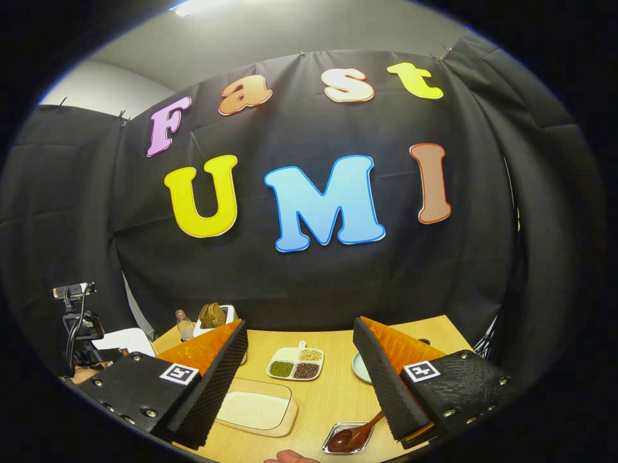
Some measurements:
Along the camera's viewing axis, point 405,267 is 62 cm out.
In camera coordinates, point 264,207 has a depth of 66 cm.
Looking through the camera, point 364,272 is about 64 cm away.
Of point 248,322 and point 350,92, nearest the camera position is point 350,92.
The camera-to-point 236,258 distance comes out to 69 cm.
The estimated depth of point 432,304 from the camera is 62 cm.
